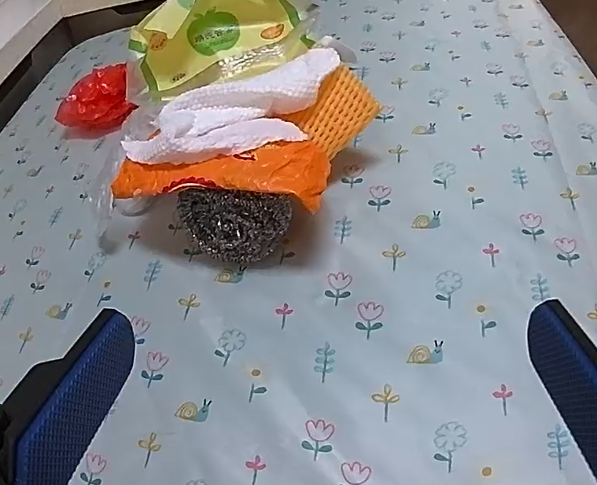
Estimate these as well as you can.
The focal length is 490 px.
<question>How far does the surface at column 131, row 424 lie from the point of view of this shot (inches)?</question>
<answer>10.4</answer>
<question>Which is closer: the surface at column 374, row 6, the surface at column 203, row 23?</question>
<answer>surface at column 203, row 23</answer>
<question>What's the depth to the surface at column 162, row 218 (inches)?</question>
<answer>14.5</answer>
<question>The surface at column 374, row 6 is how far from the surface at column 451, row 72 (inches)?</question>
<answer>7.2</answer>
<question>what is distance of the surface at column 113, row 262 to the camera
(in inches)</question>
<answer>13.7</answer>
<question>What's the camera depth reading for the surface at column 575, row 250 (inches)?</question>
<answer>11.0</answer>
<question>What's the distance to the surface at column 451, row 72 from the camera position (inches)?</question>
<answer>16.7</answer>
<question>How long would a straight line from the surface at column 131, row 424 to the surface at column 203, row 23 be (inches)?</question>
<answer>12.5</answer>
